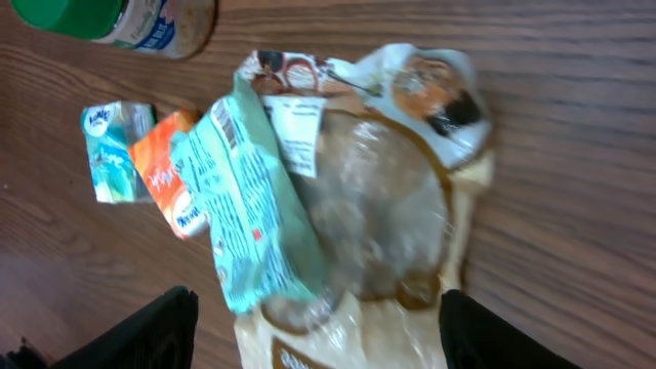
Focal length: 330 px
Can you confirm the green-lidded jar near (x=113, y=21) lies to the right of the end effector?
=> no
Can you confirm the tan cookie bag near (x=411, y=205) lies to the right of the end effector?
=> yes
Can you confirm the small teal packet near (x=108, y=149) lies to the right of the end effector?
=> no
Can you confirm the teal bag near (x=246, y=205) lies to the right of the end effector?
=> no
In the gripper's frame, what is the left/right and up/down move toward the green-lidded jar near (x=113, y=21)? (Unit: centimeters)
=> left by 10.9 cm, then up by 7.7 cm
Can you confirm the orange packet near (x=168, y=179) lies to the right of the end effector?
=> no
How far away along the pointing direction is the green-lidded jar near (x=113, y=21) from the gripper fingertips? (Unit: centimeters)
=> 11.4 cm
